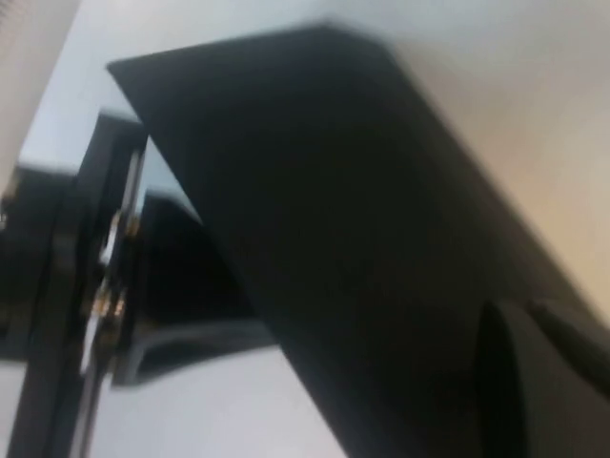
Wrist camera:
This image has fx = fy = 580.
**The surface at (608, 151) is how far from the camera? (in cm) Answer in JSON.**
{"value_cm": 20.8}

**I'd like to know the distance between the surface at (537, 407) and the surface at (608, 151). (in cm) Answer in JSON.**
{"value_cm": 16.1}

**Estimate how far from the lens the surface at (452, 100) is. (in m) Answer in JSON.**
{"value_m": 0.237}

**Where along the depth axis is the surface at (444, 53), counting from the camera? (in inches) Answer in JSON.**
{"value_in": 9.3}

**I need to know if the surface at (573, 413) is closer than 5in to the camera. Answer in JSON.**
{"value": true}

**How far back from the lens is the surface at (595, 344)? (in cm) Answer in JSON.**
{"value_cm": 9.6}

